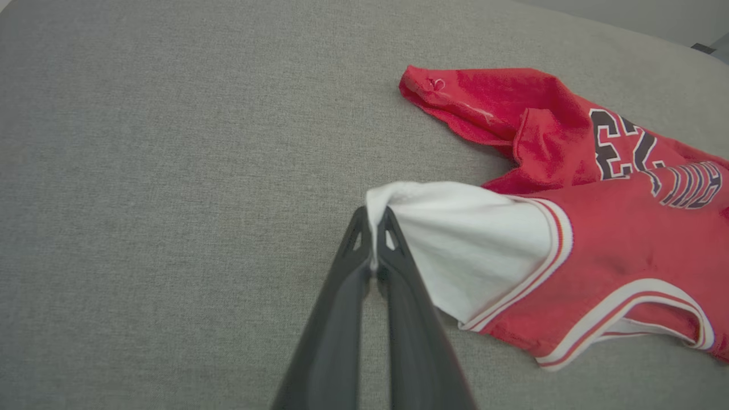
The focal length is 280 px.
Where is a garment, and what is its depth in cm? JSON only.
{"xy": [611, 274], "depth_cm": 18.8}
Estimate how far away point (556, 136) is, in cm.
21.2
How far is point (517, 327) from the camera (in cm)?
18.6
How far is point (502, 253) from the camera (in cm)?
13.5
